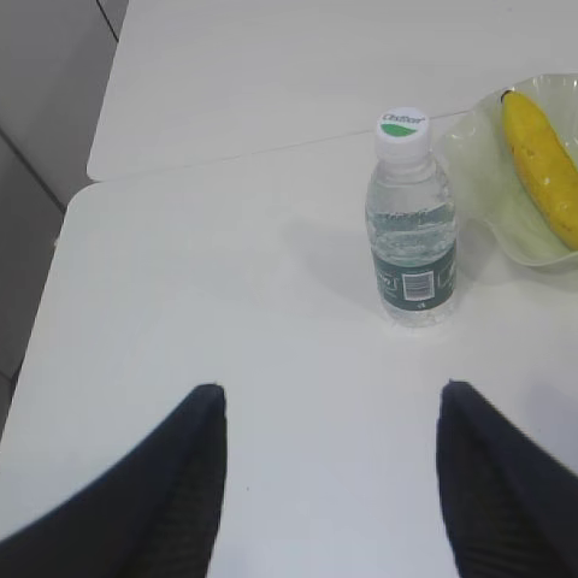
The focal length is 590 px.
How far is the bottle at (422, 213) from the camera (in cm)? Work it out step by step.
True size: about 5.6 cm
Endpoints: (365, 219), (455, 210)
Size in pixels = sqrt((455 - 365)^2 + (219 - 210)^2) = 90 px
Distance from the camera = focal length * true size / size in pixels = 590 * 5.6 / 90 = 36.7 cm
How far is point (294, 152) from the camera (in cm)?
59.5
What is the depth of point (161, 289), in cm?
51.8
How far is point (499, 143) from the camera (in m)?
0.51
